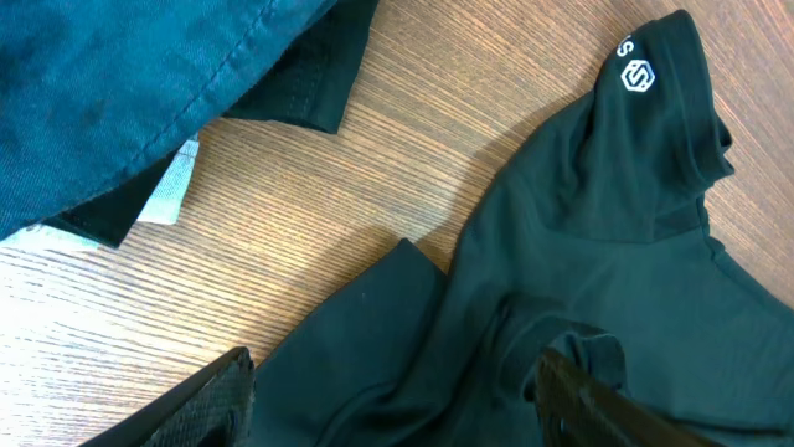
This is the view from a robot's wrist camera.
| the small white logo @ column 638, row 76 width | 1.8 cm |
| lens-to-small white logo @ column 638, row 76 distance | 24.2 cm |
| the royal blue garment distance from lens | 8.7 cm |
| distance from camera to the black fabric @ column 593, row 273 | 26.3 cm |
